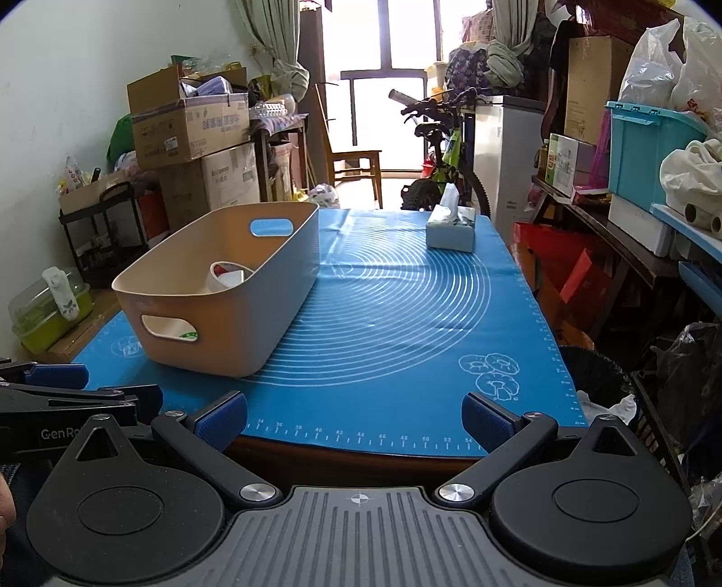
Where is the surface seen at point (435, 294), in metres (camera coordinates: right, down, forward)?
(0.109, -0.034, 0.484)

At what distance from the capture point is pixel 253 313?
0.317 metres

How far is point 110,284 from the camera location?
1052 mm

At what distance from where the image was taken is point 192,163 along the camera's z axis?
40.61 inches

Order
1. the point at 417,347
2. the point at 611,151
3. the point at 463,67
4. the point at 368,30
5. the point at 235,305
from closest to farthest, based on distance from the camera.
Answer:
1. the point at 235,305
2. the point at 417,347
3. the point at 611,151
4. the point at 463,67
5. the point at 368,30

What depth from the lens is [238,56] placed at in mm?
1580

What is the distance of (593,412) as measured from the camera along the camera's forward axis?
1.705 feet

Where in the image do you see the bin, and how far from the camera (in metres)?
(234,316), 0.300 metres

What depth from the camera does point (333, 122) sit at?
2.865 m

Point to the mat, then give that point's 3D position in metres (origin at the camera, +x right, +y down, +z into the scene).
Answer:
[406,316], at (0.060, -0.002, 0.443)

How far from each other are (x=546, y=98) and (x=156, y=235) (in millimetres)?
2388

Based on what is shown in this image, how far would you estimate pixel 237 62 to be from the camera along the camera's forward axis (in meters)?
1.587

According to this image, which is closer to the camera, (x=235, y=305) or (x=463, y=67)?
(x=235, y=305)

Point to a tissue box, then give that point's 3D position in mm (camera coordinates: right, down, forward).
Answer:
[451, 228], at (166, -164, 587)

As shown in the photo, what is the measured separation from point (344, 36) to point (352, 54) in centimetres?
21.2

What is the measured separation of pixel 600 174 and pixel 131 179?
1.741 meters

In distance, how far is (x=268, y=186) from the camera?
154.5 cm

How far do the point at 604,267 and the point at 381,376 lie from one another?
0.877 metres

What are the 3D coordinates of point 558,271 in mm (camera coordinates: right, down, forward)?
(698, -166, 1037)

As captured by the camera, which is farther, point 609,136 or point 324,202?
point 324,202
